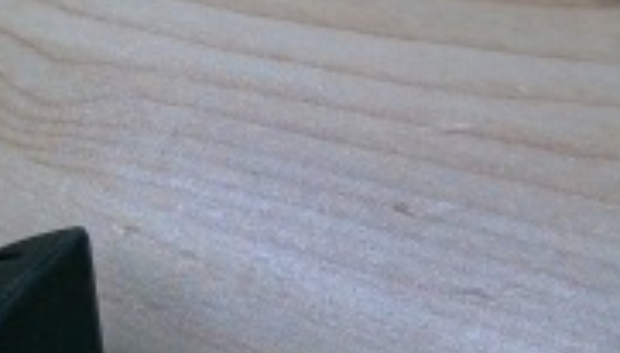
> Estimate the camera's range to the point at (29, 306).
A) 2.9 in B) 1.3 in
A
> Please tell me the depth of the point at (340, 323) as seen from the camera.
A) 8.2 in B) 4.1 in C) 33.1 in D) 16.4 in
B
> I'd like the distance from the camera to the point at (49, 183).
A) 4.6 in B) 2.4 in C) 0.6 in D) 1.2 in
A
> Distance from the point at (470, 107) to the point at (29, 306)?
A) 1.4 in B) 3.0 in C) 0.6 in
B
> 6.8 in — is the point at (470, 107) closer than that to the camera?
A) No B) Yes
B
> How far is the point at (11, 128) away from the point at (49, 183) in inches?
0.5 in
> i need the depth for the point at (275, 313)
A) 4.1 in B) 6.6 in C) 2.5 in
A
